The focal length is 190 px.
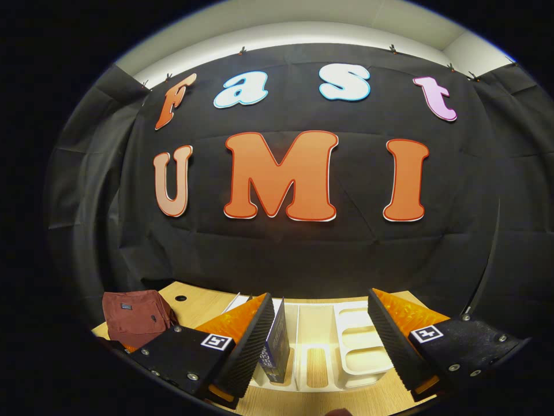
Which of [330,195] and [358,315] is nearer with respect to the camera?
[358,315]

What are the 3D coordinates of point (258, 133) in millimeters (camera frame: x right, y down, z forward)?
(-69, -268, 551)

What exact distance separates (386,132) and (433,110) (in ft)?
0.894

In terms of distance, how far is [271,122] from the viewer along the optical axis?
54.6 centimetres

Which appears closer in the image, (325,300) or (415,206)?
(415,206)

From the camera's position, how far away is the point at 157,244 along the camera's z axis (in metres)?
0.721

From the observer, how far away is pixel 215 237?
2.043 feet

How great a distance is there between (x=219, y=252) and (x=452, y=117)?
3.553 feet

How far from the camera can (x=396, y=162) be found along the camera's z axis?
0.462 m

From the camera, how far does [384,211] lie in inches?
19.25

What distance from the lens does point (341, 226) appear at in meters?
0.525

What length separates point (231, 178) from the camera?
57.8 cm

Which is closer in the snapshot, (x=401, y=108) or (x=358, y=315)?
(x=358, y=315)

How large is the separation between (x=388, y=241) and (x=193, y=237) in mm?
688

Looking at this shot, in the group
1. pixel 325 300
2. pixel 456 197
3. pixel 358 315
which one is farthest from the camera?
pixel 325 300

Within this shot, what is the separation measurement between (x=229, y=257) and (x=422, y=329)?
64.0cm

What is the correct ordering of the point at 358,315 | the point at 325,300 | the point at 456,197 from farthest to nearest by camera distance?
the point at 325,300, the point at 456,197, the point at 358,315

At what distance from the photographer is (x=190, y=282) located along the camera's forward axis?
71.7cm

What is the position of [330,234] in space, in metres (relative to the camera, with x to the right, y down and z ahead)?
(0.162, 0.093, 0.536)

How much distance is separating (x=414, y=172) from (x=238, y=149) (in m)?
0.572

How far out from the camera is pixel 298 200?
53.7cm

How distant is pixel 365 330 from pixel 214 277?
58.9 centimetres

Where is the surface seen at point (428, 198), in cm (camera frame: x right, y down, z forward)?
(48.5, -4.0, 45.1)
